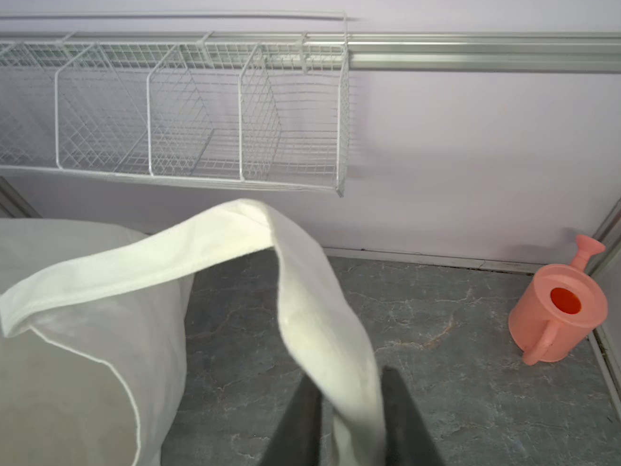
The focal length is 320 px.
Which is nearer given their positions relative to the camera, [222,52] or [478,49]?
[478,49]

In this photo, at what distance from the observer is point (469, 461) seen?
1.393ft

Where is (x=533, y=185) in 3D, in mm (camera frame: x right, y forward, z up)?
(365, 477, 72)

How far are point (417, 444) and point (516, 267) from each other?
0.653 m

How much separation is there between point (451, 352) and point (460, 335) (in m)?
0.035

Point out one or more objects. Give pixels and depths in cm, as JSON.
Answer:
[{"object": "pink watering can", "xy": [557, 312], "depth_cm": 40.9}]

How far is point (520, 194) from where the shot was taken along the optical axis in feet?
1.620

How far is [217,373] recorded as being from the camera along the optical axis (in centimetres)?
54.7

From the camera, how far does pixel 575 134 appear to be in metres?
0.405

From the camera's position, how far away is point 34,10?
448 millimetres

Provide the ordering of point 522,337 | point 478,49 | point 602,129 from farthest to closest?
point 522,337 → point 602,129 → point 478,49

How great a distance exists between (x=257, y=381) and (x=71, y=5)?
21.67 inches

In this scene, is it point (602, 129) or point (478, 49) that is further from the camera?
point (602, 129)

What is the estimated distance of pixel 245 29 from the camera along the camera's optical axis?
0.403 meters

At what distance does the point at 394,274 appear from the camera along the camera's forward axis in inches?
24.24

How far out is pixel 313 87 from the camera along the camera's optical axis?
0.441 m

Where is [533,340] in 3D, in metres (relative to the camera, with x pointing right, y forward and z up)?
(0.339, 0.455, -0.152)

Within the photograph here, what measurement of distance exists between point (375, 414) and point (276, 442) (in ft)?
0.074
